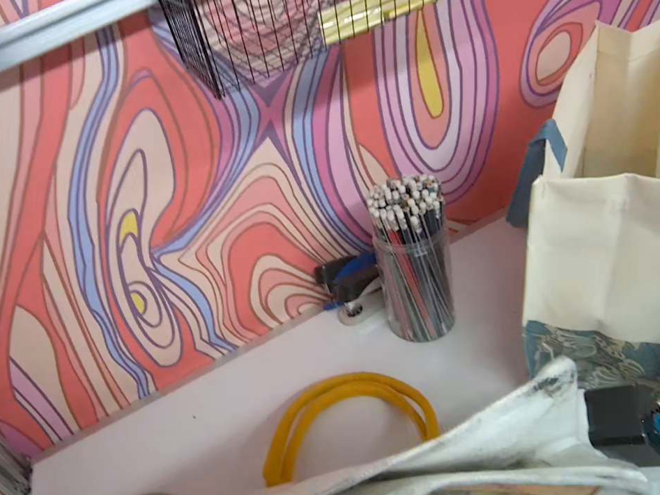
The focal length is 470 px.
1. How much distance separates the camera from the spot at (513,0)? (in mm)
roughly 678 mm
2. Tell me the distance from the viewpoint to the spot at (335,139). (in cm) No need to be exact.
roughly 64 cm
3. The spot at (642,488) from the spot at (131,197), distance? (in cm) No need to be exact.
roughly 52 cm
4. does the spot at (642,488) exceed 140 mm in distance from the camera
yes
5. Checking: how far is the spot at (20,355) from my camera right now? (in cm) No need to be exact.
roughly 55 cm
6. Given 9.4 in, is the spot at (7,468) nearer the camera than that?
no
